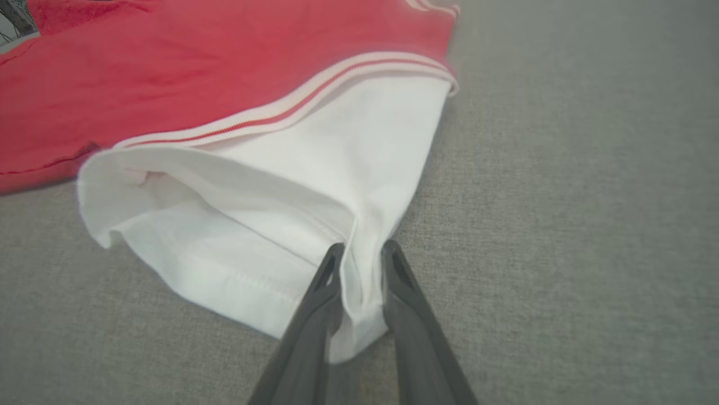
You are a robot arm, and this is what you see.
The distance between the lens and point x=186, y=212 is 11.5 centimeters.
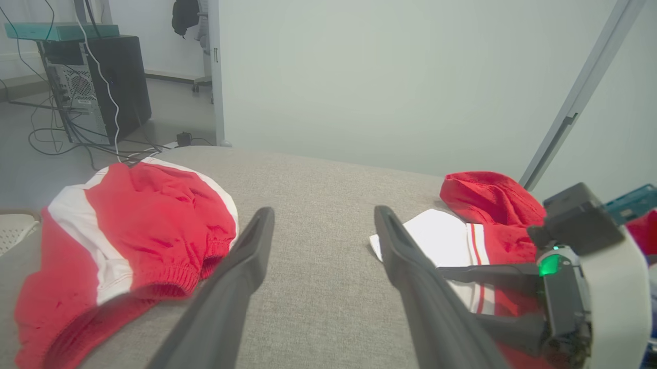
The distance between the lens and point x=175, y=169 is 34.7 centimeters.
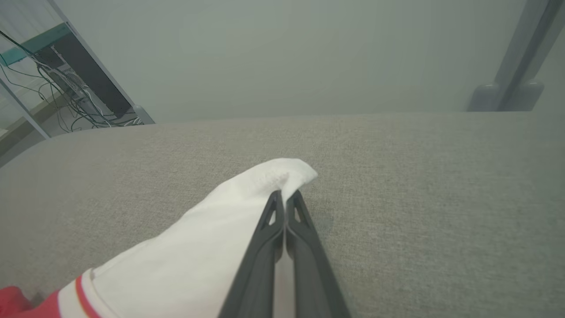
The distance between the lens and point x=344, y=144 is 18.8 centimeters.
